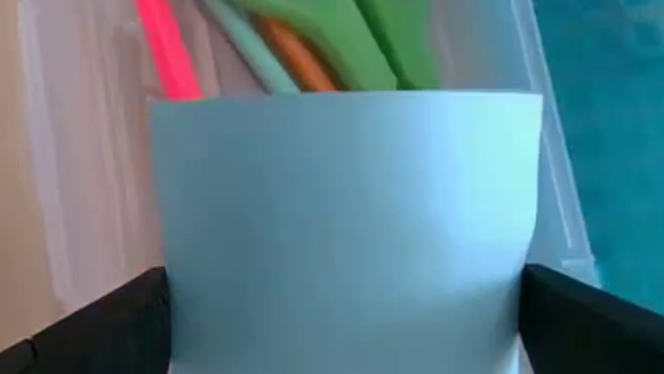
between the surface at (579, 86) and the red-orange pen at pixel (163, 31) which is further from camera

Of the surface at (579, 86) and the red-orange pen at pixel (163, 31), the one with the larger depth is the surface at (579, 86).

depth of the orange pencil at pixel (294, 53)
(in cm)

The range from the camera to the orange pencil at pixel (294, 53) is 16.8 cm.

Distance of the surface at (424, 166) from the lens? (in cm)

In this image, the depth of the surface at (424, 166) is roughly 8.2 cm.

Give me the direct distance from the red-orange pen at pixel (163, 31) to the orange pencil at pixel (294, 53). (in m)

Between the red-orange pen at pixel (163, 31) and the orange pencil at pixel (294, 53), the distance is 0.041 m.

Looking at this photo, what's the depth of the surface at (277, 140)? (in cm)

The range from the camera to the surface at (277, 140) is 8.0 cm.

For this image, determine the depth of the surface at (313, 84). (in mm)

The surface at (313, 84) has a depth from the camera of 169 mm.

